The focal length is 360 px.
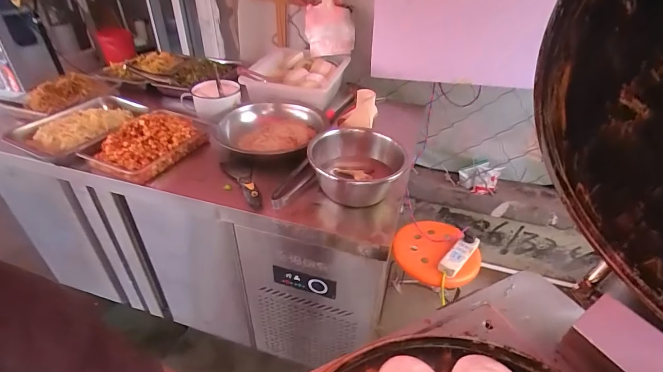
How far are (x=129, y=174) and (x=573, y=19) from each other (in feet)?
2.723

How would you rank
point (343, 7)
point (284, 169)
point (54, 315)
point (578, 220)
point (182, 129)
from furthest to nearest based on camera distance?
point (343, 7) → point (182, 129) → point (284, 169) → point (578, 220) → point (54, 315)

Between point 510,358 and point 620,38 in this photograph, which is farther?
point 510,358

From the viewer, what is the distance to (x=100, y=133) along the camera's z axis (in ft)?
2.995

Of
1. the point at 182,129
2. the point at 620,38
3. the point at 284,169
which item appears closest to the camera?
the point at 620,38

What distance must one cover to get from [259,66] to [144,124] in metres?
0.631

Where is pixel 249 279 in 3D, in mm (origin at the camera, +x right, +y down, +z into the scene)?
(-213, 244, 935)

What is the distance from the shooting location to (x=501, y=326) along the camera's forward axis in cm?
68.5

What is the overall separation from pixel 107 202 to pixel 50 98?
14.61 inches

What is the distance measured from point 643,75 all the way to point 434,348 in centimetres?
47.7

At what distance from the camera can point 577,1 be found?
0.359 m

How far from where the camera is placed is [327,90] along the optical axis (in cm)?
106.4

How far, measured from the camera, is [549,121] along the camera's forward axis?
0.487 meters

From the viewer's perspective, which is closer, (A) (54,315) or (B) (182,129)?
(A) (54,315)

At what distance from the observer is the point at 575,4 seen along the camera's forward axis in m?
0.363

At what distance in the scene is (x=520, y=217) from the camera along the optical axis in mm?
1433

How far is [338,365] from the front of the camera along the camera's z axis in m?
0.549

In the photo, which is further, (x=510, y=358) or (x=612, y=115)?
(x=510, y=358)

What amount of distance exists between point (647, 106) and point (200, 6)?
92.77 inches

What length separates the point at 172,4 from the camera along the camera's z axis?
2390 mm

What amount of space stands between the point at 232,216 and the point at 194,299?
17.22 inches

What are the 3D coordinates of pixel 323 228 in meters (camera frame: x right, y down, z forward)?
(-0.017, 0.085, 0.720)

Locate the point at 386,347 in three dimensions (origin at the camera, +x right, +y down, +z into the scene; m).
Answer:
(0.090, 0.263, 0.583)
